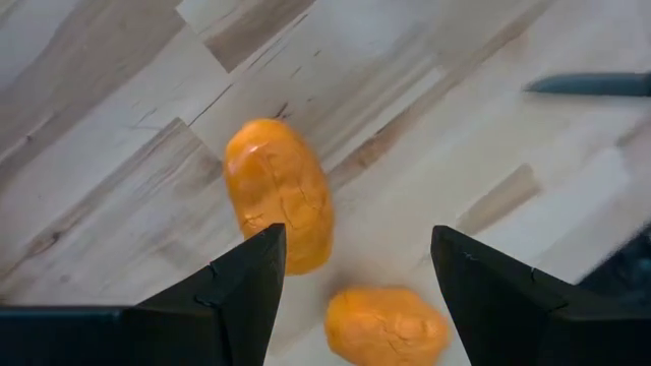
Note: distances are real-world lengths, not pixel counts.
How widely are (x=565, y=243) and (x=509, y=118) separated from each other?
5.16 inches

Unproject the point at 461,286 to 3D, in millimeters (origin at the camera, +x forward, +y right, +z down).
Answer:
(85, 35, 26)

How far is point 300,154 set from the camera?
17.2 centimetres

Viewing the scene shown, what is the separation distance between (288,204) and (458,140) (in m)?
0.141

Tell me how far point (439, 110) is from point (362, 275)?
134mm

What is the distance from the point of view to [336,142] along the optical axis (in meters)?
0.222

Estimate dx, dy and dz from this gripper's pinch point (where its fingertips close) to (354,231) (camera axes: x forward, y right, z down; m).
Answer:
(0.133, 0.009, 0.014)

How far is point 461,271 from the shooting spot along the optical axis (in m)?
0.084

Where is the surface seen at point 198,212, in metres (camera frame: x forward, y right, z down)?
(0.217, -0.085, 0.017)

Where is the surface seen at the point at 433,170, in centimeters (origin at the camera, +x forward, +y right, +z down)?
(24.1, 7.8, -1.2)

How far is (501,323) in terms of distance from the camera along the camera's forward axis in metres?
0.069

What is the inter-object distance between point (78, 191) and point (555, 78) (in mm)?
332

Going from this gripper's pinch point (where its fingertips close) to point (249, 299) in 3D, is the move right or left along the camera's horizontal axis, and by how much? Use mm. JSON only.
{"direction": "left", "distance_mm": 27}

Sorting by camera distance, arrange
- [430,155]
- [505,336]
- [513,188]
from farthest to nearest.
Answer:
[513,188] → [430,155] → [505,336]

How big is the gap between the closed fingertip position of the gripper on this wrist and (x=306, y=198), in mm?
67

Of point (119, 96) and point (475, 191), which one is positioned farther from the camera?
point (475, 191)

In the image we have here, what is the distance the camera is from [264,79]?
0.203m

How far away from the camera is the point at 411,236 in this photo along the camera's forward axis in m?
0.253

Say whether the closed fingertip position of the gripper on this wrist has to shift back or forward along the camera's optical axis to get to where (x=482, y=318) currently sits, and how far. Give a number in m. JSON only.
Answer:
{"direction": "back", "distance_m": 0.033}

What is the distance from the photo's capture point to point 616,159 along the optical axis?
27.1 cm

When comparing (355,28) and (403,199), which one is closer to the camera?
(355,28)

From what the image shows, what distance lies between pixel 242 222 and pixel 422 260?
0.155m

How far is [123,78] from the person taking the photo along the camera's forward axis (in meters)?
0.188

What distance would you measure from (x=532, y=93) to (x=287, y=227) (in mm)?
205

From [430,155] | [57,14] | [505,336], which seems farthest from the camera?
[430,155]

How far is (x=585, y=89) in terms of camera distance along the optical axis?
24.3 cm

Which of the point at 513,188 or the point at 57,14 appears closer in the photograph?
the point at 57,14
